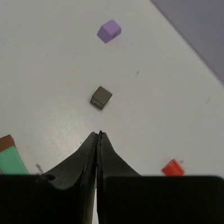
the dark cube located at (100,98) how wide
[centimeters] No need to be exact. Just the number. 3
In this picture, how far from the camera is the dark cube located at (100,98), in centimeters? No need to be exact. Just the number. 41
